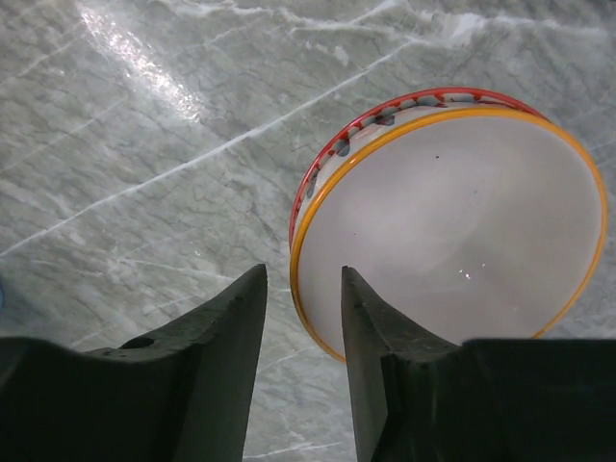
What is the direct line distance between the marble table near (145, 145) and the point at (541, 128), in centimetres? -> 18.2
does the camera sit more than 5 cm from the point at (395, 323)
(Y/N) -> Y
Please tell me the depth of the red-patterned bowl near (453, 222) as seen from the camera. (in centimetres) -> 17.5
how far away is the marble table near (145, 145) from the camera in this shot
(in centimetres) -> 20.1
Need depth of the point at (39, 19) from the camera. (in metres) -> 0.179
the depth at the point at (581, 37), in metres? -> 0.166
